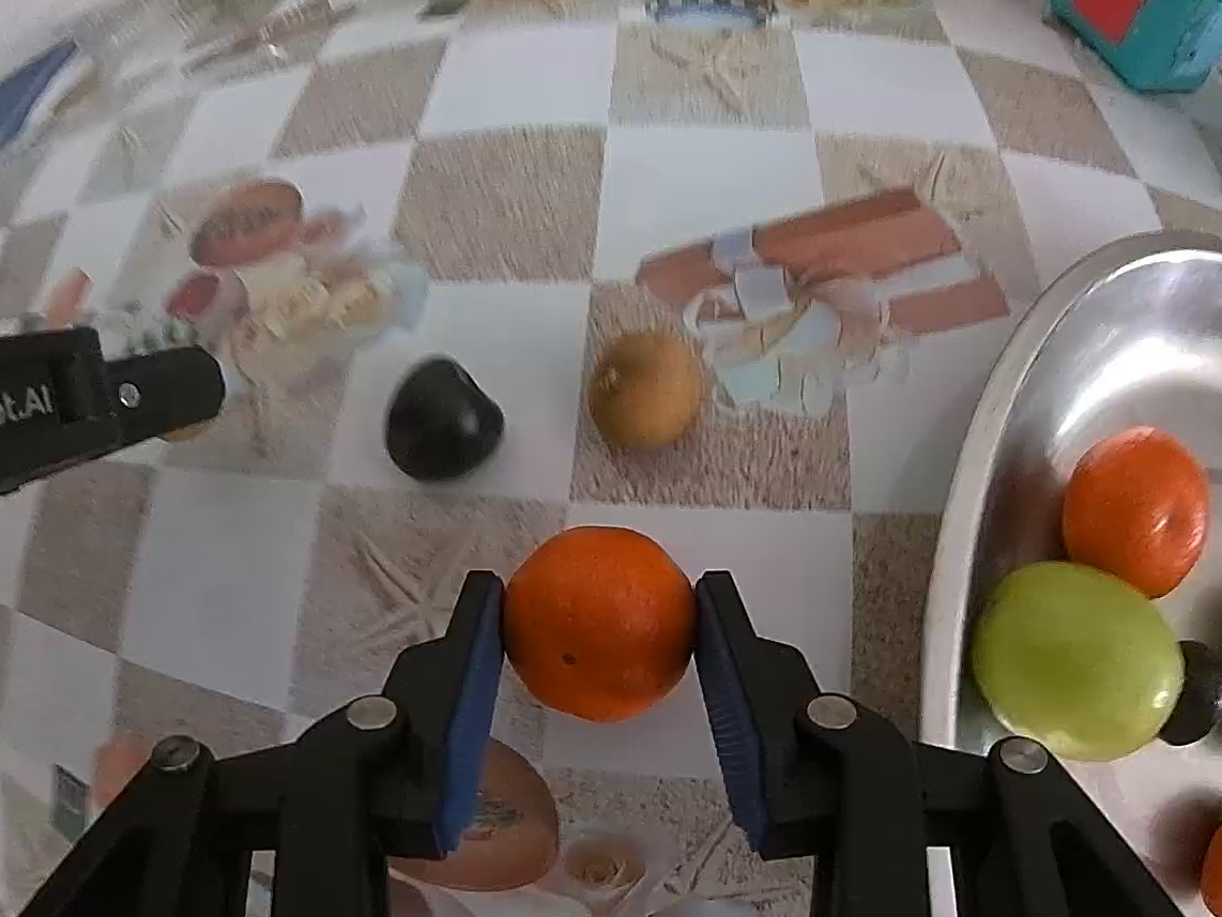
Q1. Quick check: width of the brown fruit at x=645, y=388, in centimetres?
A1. 2.4 cm

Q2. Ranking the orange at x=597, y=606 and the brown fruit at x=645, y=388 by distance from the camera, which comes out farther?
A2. the brown fruit

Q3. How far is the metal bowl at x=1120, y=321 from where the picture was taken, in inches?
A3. 5.0 in

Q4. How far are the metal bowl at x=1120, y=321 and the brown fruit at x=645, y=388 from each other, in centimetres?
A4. 12.7 cm

